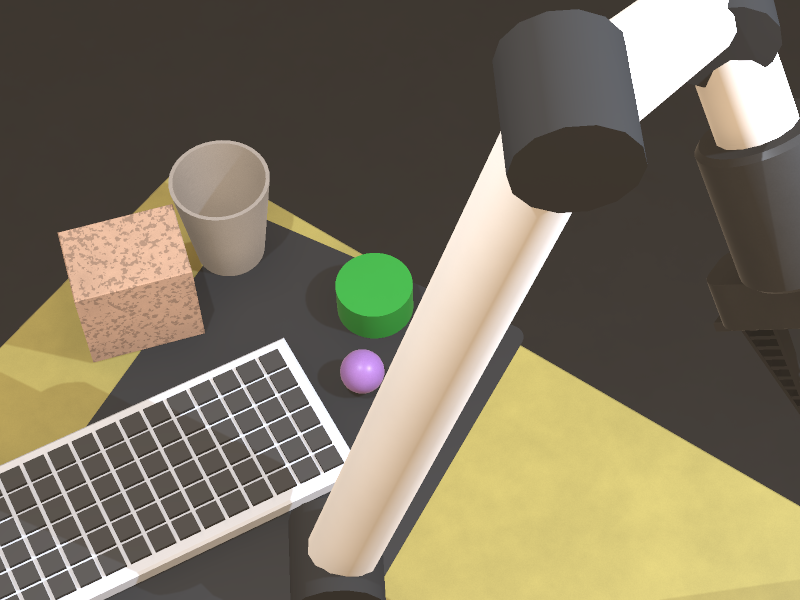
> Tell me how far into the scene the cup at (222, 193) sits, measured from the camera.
About 1.38 m
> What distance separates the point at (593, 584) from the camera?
About 1.22 m
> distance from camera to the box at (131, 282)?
About 1.27 m
